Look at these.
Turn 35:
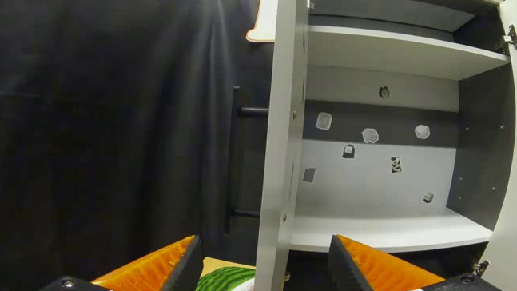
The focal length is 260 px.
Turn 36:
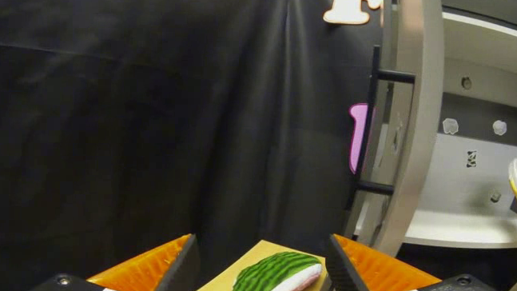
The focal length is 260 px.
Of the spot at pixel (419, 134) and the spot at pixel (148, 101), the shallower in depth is the spot at pixel (419, 134).
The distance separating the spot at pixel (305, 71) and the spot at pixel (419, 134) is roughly seventy-three centimetres.
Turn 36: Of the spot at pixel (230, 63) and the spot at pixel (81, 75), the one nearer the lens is the spot at pixel (81, 75).
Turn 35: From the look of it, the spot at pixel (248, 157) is eighty-three centimetres from the camera.
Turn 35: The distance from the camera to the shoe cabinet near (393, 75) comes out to sixty-two centimetres.
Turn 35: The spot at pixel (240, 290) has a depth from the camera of fifty-eight centimetres.
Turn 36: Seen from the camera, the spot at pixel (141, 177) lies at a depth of fifty-one centimetres.
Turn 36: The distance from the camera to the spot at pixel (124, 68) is forty-two centimetres.
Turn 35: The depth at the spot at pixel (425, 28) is fifty-seven centimetres.
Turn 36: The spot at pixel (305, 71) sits eighty-one centimetres from the camera.
